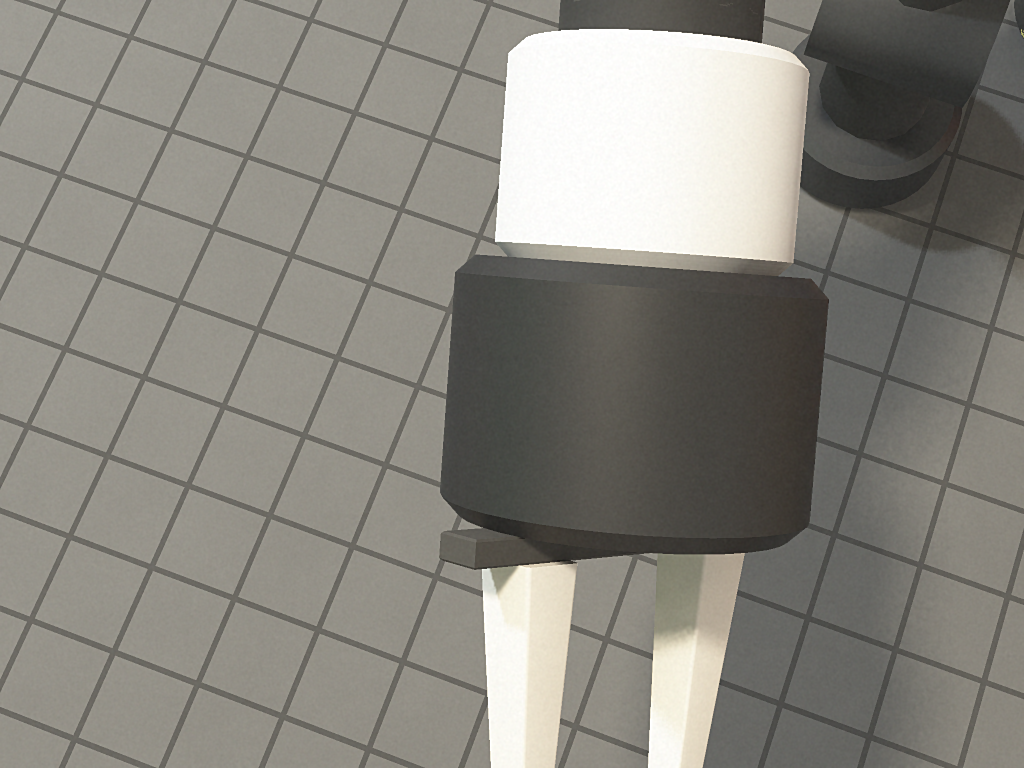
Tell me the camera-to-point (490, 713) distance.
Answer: 34.1 centimetres
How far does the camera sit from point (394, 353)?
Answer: 65.6 centimetres
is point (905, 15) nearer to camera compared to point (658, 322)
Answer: nope
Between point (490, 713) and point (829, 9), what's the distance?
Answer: 32.8 centimetres
